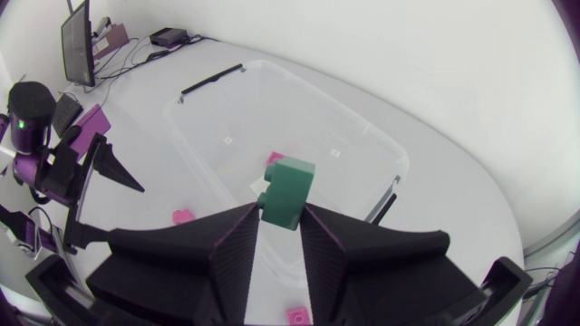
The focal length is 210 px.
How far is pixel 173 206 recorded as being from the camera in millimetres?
345

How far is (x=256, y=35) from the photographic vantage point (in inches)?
26.17

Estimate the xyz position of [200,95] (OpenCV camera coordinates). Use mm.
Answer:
(-120, -84, 281)

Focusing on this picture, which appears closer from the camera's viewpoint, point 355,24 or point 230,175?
point 230,175

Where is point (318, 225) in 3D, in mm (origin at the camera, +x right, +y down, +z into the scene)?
(13, 26, 69)

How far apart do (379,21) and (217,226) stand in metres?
0.56

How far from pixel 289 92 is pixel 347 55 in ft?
1.14

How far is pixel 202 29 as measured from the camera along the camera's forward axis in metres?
0.79

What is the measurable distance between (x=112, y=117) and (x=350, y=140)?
0.70 m

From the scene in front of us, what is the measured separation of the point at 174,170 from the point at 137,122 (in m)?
0.24

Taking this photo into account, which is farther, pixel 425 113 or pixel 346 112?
pixel 425 113

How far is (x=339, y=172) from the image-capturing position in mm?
303

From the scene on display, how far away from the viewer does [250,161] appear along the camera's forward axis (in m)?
0.41

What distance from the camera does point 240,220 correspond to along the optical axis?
0.07 m

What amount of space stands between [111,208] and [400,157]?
1.768 ft

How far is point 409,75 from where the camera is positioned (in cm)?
45.1

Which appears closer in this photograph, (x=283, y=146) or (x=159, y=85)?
(x=283, y=146)

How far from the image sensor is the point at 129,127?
47.2 cm

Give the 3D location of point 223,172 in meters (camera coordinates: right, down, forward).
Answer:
(-0.115, 0.039, 0.393)

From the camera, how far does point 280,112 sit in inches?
13.44

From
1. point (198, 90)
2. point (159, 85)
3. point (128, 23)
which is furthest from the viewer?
point (128, 23)

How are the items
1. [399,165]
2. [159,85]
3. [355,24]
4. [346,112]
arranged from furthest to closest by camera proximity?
1. [159,85]
2. [355,24]
3. [346,112]
4. [399,165]

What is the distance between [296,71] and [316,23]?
17.0 centimetres
